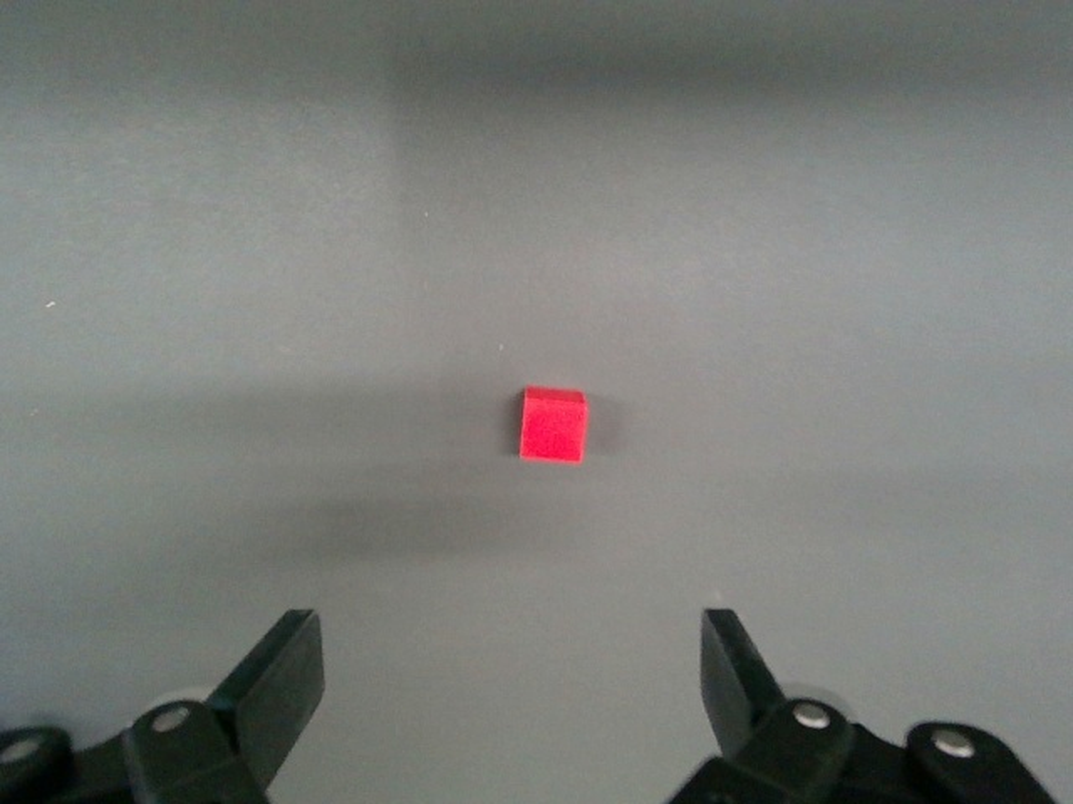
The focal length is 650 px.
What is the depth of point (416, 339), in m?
0.39
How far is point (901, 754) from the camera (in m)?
0.10
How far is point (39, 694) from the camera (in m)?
0.45
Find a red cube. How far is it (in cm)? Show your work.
Pixel: (554, 411)
Edges: (522, 422), (585, 427)
Span in the image = sqrt((585 - 522)^2 + (427 - 422)^2) = 63 px
True span: about 3.7 cm
Distance from the camera = focal length * true span / span in the image = 650 * 3.7 / 63 = 38.2 cm
